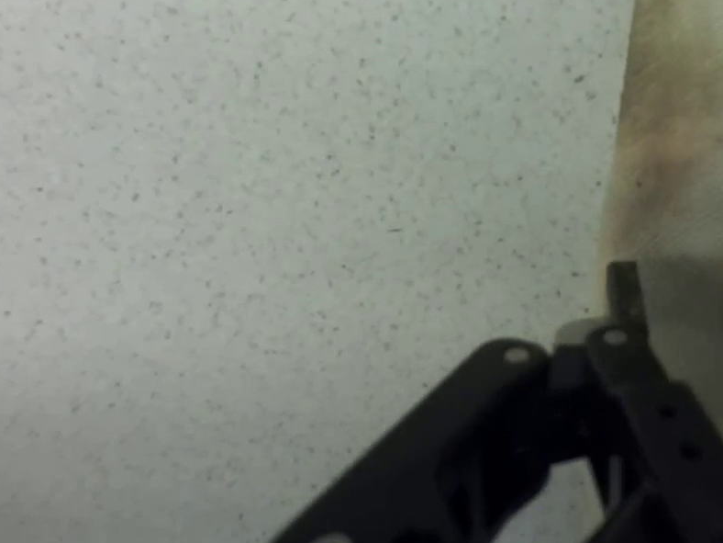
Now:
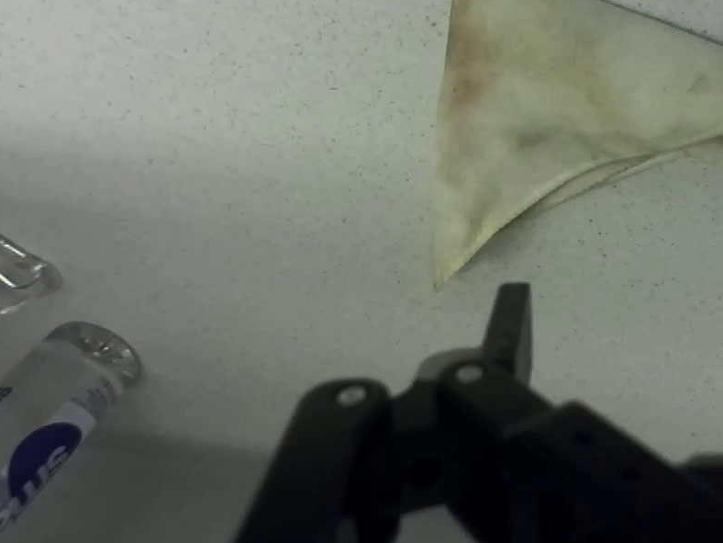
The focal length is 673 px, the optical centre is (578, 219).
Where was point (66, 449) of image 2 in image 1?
out of view
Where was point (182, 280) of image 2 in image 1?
out of view
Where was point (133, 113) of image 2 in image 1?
[47, 325]
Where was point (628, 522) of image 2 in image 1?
on the gripper
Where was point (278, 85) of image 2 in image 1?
[296, 238]
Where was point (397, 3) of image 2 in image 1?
[513, 49]
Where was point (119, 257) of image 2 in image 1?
out of view
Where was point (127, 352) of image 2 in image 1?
out of view
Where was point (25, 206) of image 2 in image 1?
out of view
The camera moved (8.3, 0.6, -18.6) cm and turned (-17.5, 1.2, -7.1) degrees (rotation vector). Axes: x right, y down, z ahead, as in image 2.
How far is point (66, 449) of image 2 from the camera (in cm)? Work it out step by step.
Match in image 1: out of view, so can't triangulate
Depth by eye: about 44.8 cm
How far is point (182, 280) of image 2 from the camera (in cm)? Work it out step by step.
Match in image 1: out of view, so can't triangulate
Depth by eye: about 49.9 cm
